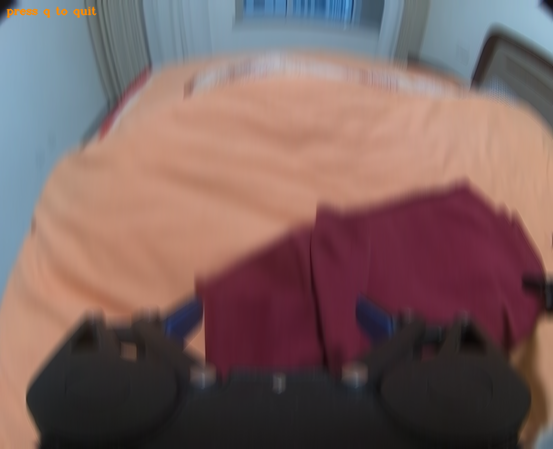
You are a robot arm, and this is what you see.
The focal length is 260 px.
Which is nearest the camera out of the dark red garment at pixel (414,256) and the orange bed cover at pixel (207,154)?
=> dark red garment
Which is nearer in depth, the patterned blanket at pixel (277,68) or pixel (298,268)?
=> pixel (298,268)
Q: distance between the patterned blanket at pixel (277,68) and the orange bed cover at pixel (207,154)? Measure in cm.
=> 33.8
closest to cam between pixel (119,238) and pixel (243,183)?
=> pixel (119,238)
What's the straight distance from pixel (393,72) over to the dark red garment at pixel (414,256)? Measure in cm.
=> 120.7
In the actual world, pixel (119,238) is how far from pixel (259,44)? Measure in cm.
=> 241.9
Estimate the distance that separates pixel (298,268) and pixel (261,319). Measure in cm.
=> 6.2
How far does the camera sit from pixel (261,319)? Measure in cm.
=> 22.7
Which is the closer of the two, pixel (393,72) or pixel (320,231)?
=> pixel (320,231)
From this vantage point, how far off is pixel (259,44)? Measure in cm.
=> 186.6
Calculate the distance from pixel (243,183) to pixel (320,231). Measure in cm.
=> 12.8
